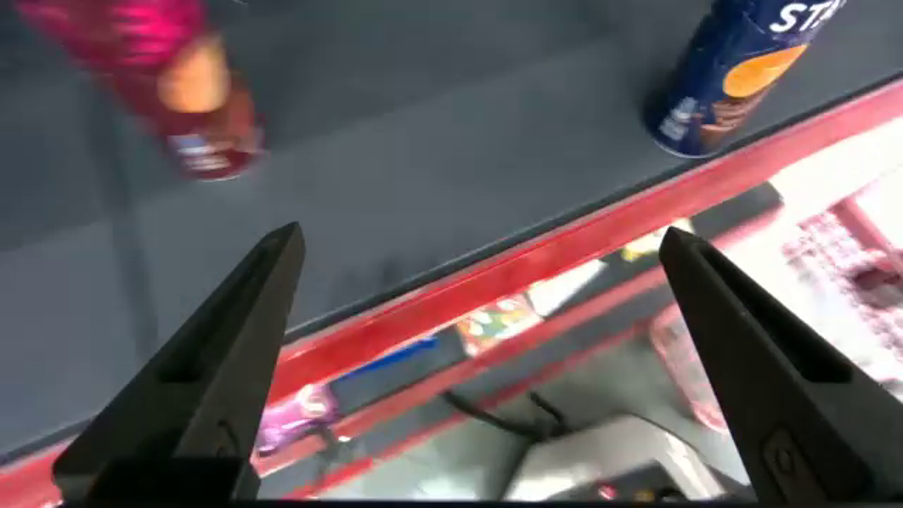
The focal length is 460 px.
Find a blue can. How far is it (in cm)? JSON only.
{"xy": [754, 34], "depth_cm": 24.7}
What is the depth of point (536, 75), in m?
0.363
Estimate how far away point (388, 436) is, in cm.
100.0
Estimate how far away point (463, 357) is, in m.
0.683
